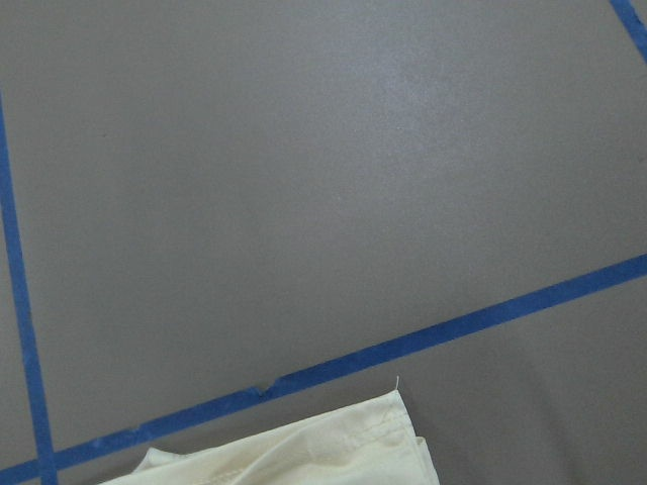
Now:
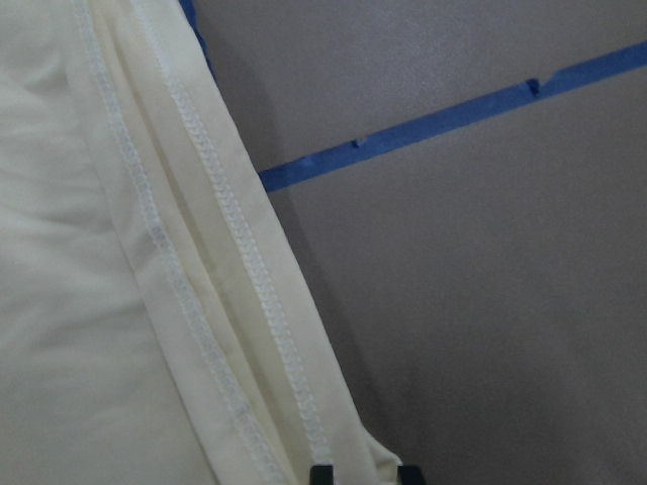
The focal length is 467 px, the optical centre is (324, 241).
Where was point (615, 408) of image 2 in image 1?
out of view
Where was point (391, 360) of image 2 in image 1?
out of view
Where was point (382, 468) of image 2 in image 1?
out of view
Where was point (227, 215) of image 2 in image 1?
out of view
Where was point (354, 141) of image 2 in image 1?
[130, 429]
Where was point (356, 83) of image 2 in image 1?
[137, 378]
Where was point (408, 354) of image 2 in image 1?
out of view
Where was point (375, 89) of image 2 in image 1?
[149, 384]
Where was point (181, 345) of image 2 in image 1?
out of view
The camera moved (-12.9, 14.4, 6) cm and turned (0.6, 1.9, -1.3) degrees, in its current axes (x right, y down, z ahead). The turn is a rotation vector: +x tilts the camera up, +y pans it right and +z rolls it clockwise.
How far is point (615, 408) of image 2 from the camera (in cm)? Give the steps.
Match in image 1: out of view, so can't triangulate
Estimated depth ≈ 15.1 cm
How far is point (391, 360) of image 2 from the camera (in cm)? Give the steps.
Match in image 1: out of view, so can't triangulate
Estimated depth ≈ 16.6 cm
